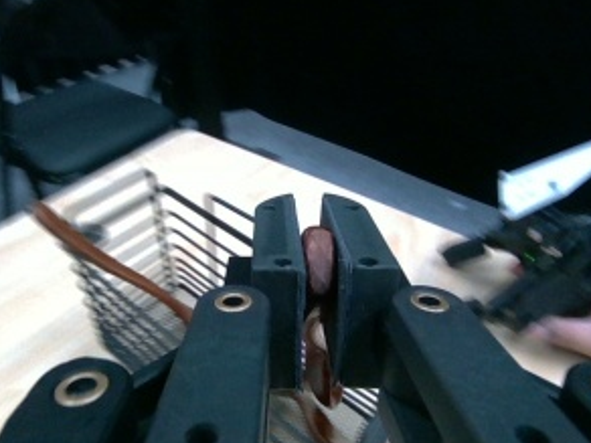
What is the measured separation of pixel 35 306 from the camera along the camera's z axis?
37.4 centimetres

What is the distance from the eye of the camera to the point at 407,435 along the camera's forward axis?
0.229ft

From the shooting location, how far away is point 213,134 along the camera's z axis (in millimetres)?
1550

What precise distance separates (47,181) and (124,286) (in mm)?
579

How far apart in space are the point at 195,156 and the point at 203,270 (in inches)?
8.57

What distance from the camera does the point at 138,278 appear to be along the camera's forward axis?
10.58 inches

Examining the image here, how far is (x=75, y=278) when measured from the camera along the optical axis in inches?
15.90

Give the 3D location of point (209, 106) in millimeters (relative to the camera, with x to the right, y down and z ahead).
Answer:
(-294, -393, 1478)

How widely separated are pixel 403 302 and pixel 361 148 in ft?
4.95

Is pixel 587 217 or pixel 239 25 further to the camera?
pixel 239 25

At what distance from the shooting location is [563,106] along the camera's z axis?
113.5cm

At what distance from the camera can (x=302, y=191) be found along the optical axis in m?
0.54

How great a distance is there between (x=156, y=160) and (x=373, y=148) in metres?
1.06

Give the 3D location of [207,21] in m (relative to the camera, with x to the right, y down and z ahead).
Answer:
(-0.280, -0.635, 1.368)

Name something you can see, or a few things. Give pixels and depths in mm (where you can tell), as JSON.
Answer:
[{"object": "brown utensil handle", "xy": [318, 261], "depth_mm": 89}, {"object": "basket", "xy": [140, 270]}]

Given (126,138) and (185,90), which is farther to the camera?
(185,90)

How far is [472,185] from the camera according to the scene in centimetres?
139.6

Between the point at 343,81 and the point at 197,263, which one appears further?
the point at 343,81
